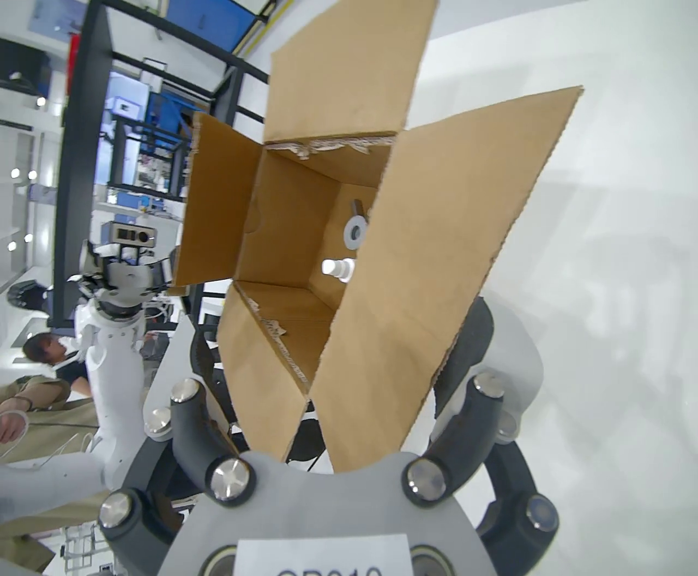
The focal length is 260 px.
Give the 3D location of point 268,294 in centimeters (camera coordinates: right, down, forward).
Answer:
(-12.3, 2.1, 45.5)

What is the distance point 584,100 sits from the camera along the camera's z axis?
21.7cm

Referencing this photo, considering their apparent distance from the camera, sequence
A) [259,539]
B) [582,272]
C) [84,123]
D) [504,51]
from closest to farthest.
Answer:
[259,539] < [582,272] < [504,51] < [84,123]

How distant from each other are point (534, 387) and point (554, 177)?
0.255 meters

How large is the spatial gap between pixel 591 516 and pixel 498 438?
241 millimetres

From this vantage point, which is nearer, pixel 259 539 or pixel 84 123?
pixel 259 539

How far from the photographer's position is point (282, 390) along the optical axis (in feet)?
0.872

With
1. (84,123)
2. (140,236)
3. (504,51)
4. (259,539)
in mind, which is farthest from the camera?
(84,123)

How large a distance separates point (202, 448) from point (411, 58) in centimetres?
23.3

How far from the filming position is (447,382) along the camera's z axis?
3.22 inches

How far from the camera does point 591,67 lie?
21.2 centimetres

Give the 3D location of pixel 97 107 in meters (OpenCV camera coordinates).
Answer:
(-0.647, -0.472, 0.656)

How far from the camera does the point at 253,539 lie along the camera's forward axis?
0.047 meters

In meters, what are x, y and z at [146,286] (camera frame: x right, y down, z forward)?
(-0.290, 0.004, 0.393)

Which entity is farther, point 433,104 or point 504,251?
point 433,104

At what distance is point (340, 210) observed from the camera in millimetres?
487

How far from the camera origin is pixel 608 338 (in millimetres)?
196

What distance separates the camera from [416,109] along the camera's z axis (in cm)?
37.6

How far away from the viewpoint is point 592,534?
0.597 feet

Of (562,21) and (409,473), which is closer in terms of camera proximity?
(409,473)

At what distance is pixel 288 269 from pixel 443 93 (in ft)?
1.220

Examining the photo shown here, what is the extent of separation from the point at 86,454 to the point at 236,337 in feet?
1.473

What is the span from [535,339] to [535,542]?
0.231 m
